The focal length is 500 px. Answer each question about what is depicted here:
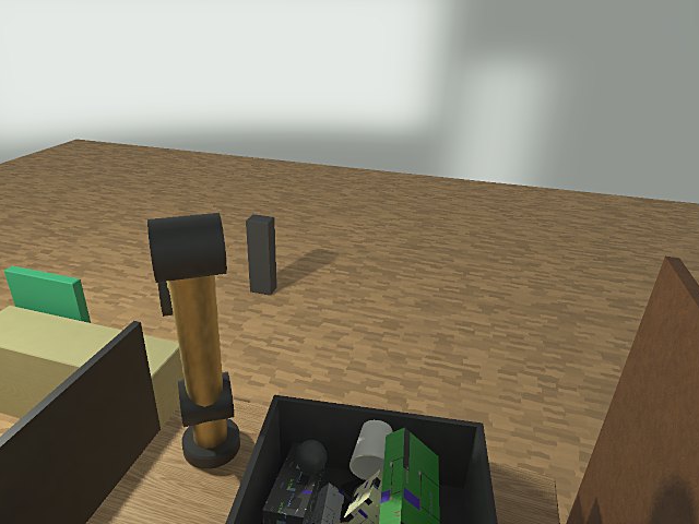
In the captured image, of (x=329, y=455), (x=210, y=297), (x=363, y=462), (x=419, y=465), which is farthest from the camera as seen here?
(x=329, y=455)

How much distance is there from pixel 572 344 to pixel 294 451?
2070 millimetres

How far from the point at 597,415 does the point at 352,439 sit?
160.7cm

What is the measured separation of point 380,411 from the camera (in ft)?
3.138

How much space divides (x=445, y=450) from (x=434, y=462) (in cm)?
9.7

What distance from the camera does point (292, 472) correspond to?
903mm

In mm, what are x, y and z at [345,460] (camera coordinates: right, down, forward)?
(-9, 404, 1020)

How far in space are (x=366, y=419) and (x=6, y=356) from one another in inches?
62.31

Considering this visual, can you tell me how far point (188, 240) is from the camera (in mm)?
680

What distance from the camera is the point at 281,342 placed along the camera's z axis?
2523mm

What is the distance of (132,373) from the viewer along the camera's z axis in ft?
3.883

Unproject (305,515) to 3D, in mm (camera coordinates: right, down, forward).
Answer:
(-73, 411, 806)

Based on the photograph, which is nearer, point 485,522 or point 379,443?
point 485,522

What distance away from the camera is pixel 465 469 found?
3.238 feet

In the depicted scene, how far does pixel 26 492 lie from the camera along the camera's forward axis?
911mm

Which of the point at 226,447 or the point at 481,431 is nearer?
the point at 481,431

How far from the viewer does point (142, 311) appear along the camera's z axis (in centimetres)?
271.0
